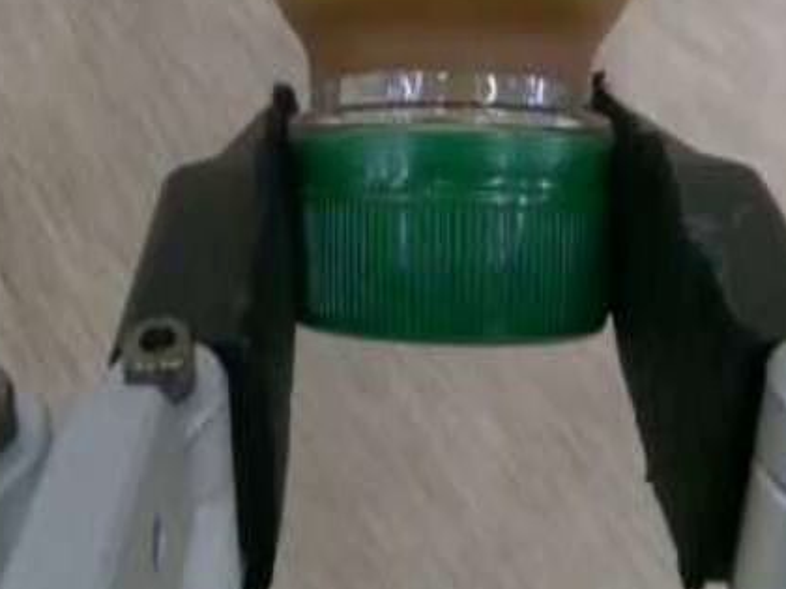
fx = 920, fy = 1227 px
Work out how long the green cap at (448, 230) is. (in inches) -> I make the green cap at (448, 230) about 1.5 inches.
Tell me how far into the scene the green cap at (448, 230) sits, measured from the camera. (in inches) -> Maybe 4.3 inches.
